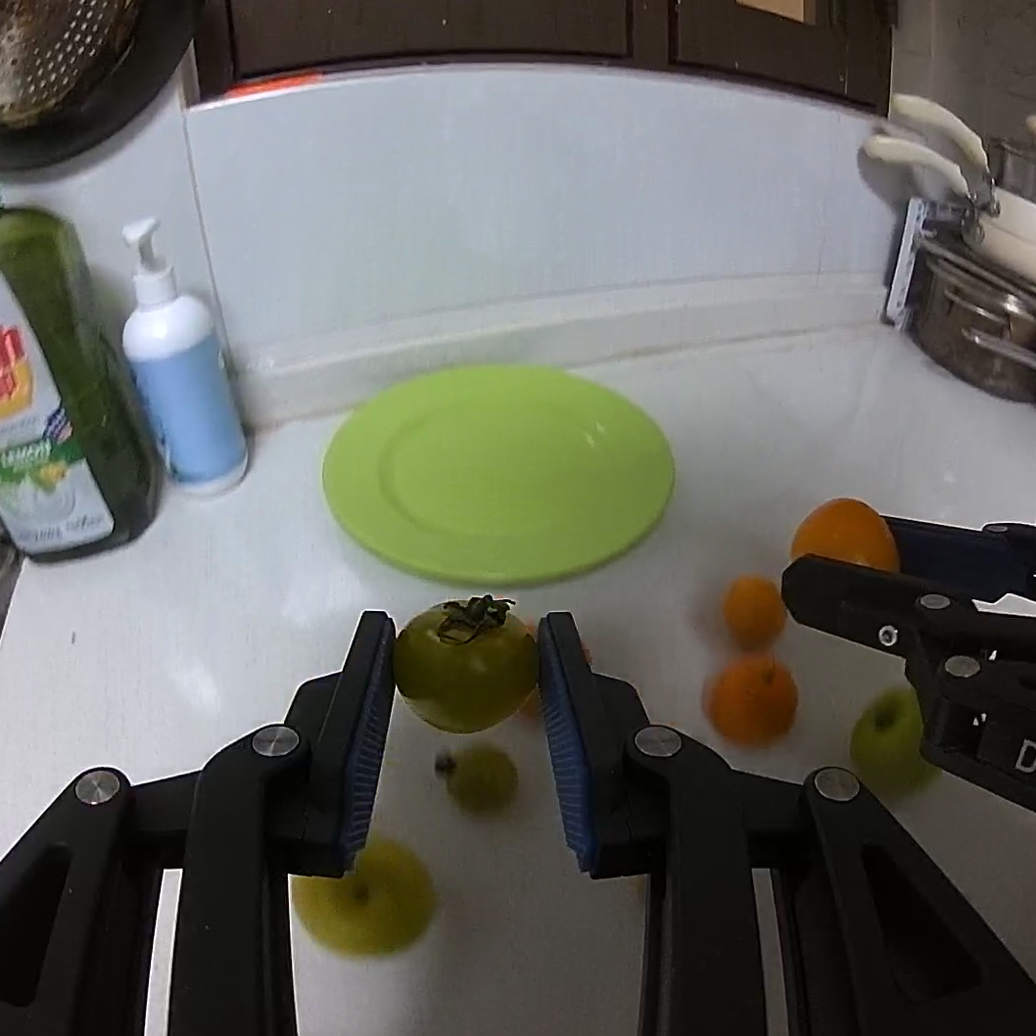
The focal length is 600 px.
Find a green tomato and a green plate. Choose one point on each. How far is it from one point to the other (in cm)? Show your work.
Green tomato: pixel (463, 661), depth ≈ 10.7 cm
Green plate: pixel (496, 476), depth ≈ 38.3 cm
Difference across the image ≈ 4.0 cm
Depth difference = 38.3 - 10.7 = 27.6 cm
Total distance = sqrt(difference across the image^2 + depth difference^2) = sqrt(4.0^2 + 27.6^2) = 27.9 cm
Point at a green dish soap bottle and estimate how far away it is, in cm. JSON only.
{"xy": [23, 360], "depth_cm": 25.4}
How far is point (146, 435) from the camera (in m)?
0.378
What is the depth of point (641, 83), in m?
0.386
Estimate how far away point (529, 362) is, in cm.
49.3
